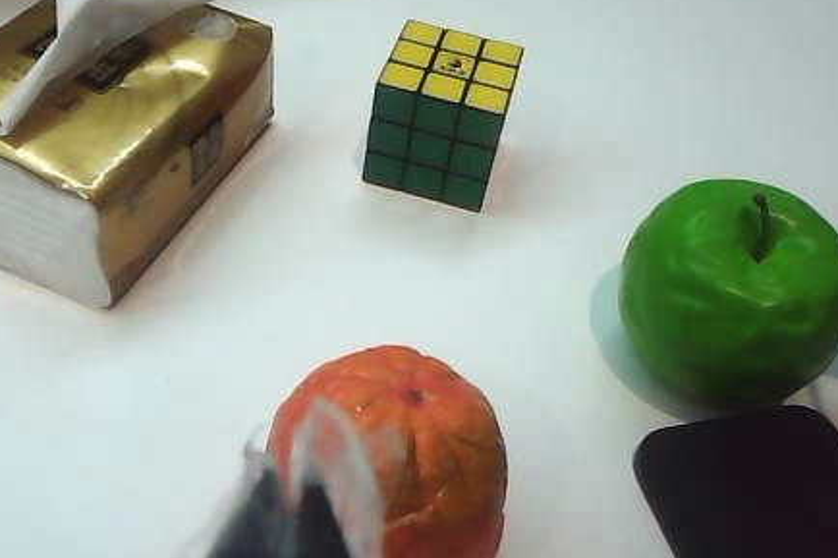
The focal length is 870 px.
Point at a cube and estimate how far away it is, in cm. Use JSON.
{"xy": [446, 80], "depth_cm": 37.9}
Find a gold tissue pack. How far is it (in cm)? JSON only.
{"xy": [74, 199], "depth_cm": 30.6}
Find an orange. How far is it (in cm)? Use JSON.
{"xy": [443, 489], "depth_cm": 22.9}
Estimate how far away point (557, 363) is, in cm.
34.2
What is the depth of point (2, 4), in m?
0.49
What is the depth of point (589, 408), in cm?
32.8
